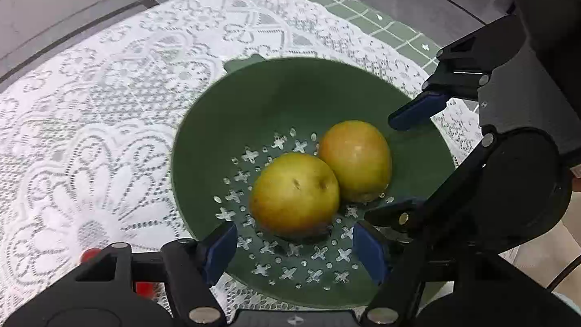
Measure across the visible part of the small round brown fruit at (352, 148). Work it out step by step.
Real size ≈ 6.6 cm
Endpoints: (338, 123), (378, 195)
Apparent size = √((378 − 338)² + (195 − 123)²) = 82 px
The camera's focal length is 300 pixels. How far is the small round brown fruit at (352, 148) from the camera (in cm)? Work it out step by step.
Distance from the camera = focal length × real size ÷ apparent size = 300 × 6.6 ÷ 82 = 24.1 cm
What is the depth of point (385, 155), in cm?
23.0
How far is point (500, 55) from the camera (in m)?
0.135
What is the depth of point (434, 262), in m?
0.089
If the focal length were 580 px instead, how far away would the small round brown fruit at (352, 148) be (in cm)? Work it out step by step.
Distance from the camera = focal length × real size ÷ apparent size = 580 × 6.6 ÷ 82 = 46.7 cm
